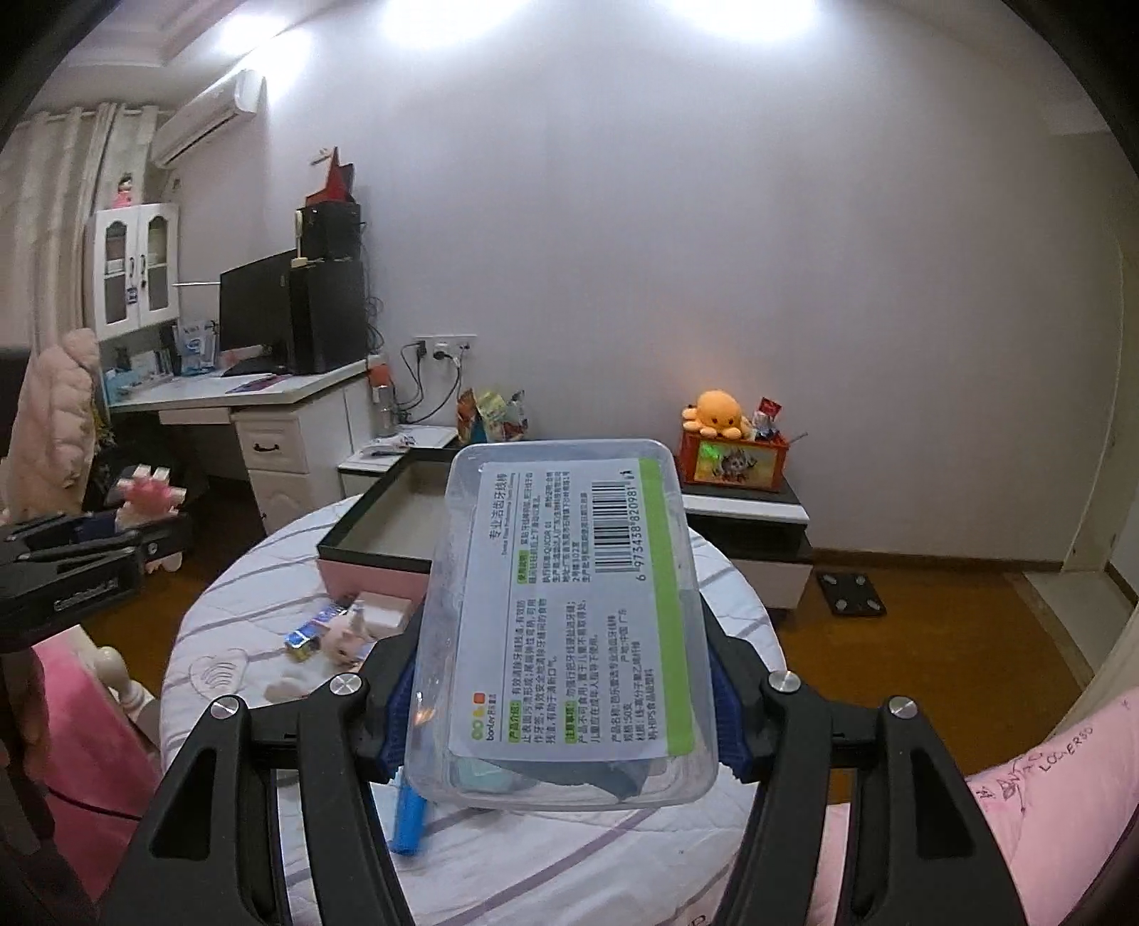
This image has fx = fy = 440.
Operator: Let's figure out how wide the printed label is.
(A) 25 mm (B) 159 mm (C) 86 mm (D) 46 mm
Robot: (D) 46 mm
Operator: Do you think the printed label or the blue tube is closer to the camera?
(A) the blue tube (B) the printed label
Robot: (B) the printed label
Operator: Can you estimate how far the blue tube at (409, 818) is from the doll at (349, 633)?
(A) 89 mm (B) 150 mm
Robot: (B) 150 mm
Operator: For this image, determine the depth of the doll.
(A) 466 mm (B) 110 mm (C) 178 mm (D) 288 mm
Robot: (D) 288 mm
